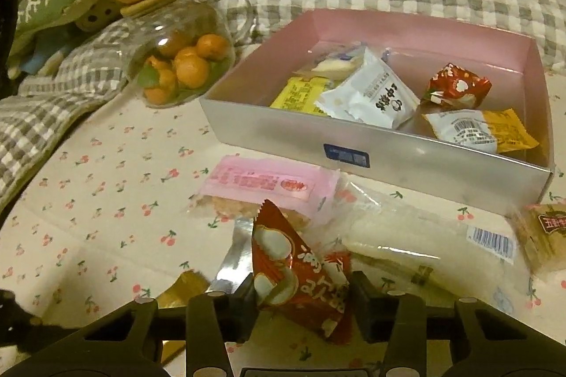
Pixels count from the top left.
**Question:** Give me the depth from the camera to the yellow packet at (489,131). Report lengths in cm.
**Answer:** Approximately 18.8cm.

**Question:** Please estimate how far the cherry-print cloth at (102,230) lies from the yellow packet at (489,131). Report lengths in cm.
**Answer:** Approximately 30.3cm.

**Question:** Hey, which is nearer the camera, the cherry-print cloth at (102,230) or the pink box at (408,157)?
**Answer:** The pink box.

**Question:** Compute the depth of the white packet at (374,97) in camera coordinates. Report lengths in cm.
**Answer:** Approximately 21.2cm.

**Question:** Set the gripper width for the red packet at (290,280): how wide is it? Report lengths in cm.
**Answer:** Approximately 2.8cm.

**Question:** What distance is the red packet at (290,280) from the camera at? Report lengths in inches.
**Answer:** Approximately 4.5in.

